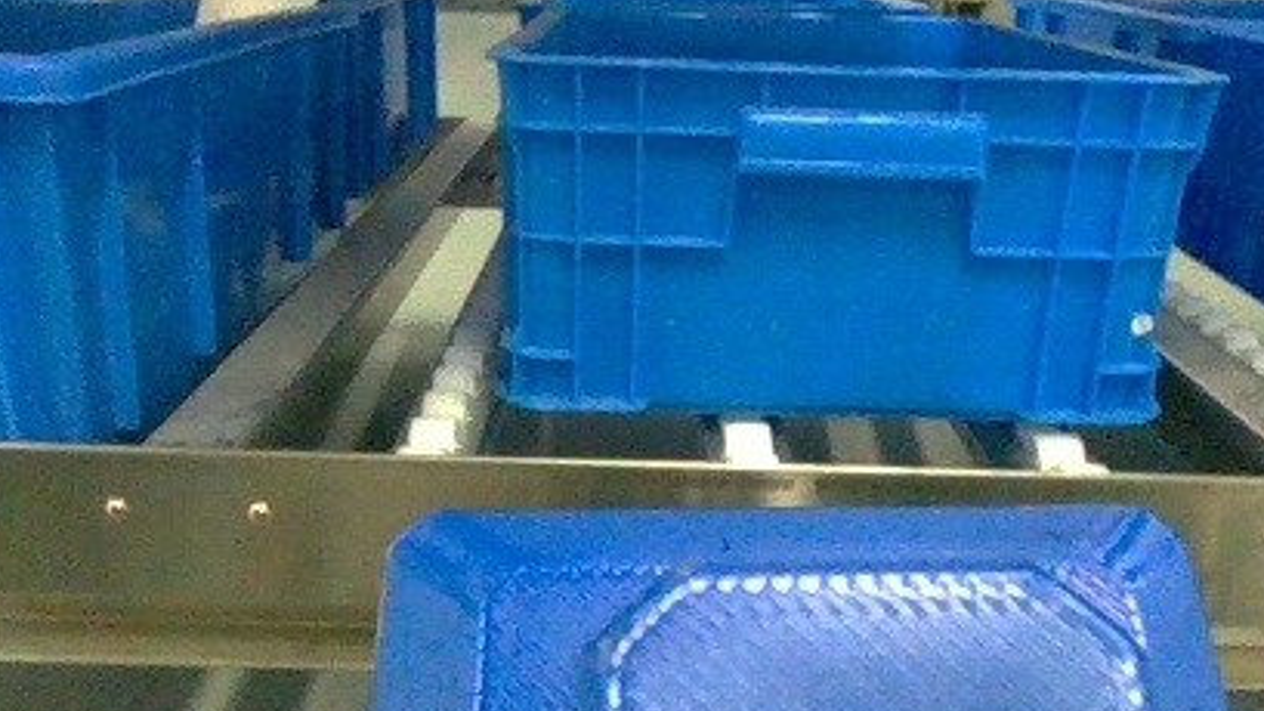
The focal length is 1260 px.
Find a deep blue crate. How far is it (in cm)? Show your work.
Location: (737, 193)
Endpoints: (507, 205), (1171, 223)
Size in the image = √((1171 - 507)² + (223 - 205)²) = 664 px
Physical size ≈ 28.9 cm
Distance = focal length · physical size / size in the image = 1260 · 28.9 / 664 = 54.8 cm
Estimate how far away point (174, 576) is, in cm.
50.4
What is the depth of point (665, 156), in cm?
52.6
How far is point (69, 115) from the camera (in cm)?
45.4
